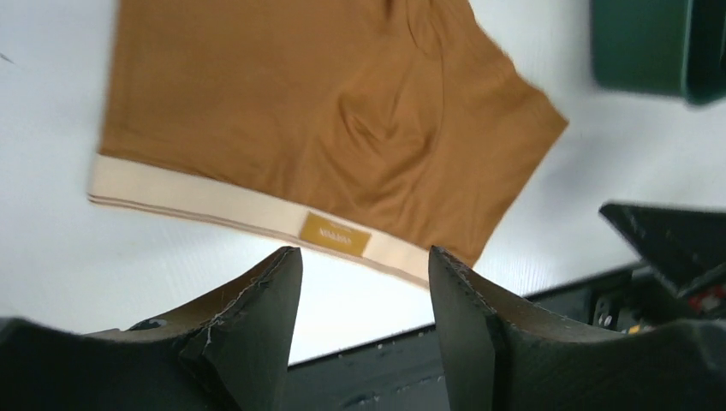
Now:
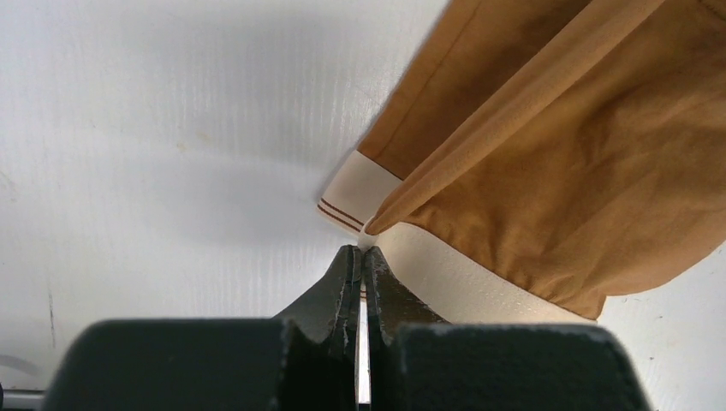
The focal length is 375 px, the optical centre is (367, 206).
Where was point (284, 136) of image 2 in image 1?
[192, 224]
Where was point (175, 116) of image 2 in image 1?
[119, 232]
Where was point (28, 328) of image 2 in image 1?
hidden
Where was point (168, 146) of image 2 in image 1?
[120, 250]
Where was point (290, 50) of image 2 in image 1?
[180, 176]
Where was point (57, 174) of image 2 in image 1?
[51, 287]
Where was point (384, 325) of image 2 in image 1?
on the gripper
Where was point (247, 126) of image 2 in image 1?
[167, 225]
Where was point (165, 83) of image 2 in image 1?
[107, 215]
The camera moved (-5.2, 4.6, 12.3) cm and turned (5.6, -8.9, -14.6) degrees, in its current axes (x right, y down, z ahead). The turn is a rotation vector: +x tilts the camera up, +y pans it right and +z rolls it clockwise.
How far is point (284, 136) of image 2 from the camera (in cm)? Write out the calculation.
In image 1: (192, 224)
Lens distortion: small
With the camera's turn undone = (192, 224) rotated by (-5.6, 8.9, 14.6) degrees = (254, 223)
Disparity in y = 223 - 136 = 87 px
Pixels from centre = 223 - 206 = 17 px
Depth = (focal length × move down - pixels from centre × move ahead) / disparity = (375 × 4.6 - 17 × 12.3) / 87 = (1725 - 209.1) / 87 = 1515.9 / 87 = 17.4 cm
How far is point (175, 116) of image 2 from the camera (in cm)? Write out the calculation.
In image 1: (119, 232)
Lens distortion: small
With the camera's turn undone = (119, 232) rotated by (-5.6, 8.9, 14.6) degrees = (191, 214)
Disparity in y = 214 - 116 = 98 px
Pixels from centre = 214 - 206 = 8 px
Depth = (focal length × move down - pixels from centre × move ahead) / disparity = (375 × 4.6 - 8 × 12.3) / 98 = (1725 - 98.4) / 98 = 1626.6 / 98 = 16.6 cm
